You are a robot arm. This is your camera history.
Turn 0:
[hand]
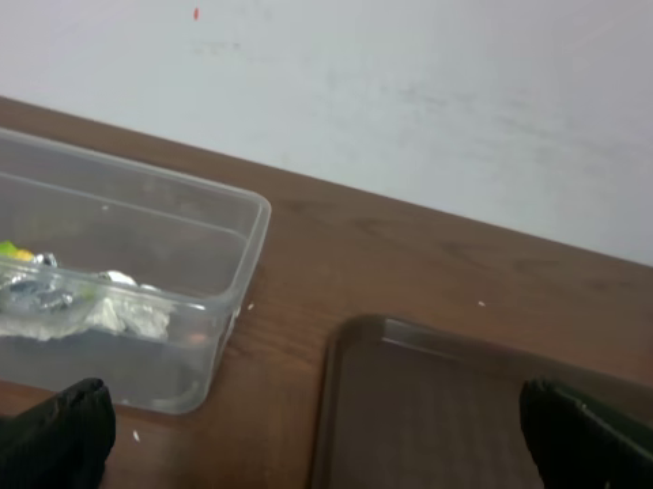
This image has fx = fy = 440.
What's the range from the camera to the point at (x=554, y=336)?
44.2 cm
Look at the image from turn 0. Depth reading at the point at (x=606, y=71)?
52.7 cm
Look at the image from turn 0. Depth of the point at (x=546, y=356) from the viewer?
41.1 cm
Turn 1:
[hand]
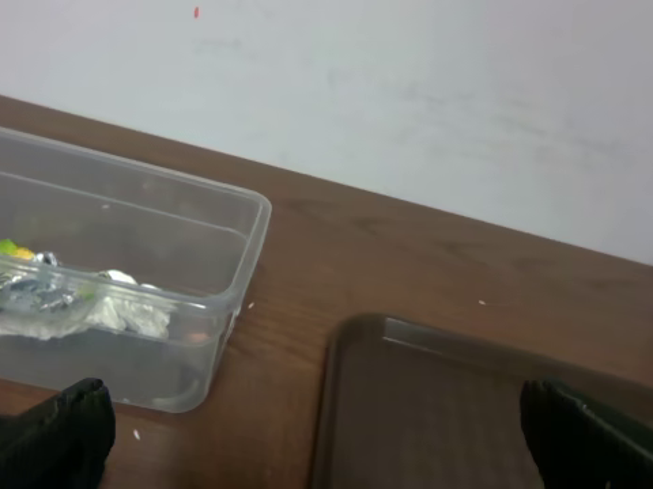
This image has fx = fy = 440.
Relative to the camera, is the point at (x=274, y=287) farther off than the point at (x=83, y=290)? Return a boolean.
true
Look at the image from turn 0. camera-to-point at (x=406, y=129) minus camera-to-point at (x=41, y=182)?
25.5 cm
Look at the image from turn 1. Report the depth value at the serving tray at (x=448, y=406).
32.5 cm
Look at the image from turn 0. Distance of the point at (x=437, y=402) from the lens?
32.5 cm
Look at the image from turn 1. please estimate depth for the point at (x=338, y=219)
52.7 cm
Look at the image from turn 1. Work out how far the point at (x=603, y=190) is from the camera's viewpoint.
59.8 cm
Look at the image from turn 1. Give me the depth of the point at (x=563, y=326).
45.9 cm
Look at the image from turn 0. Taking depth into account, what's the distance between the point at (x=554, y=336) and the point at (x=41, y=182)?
47.3 cm
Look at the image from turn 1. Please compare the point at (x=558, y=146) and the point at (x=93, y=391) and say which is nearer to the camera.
the point at (x=93, y=391)
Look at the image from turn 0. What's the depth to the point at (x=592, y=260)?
61.8 cm
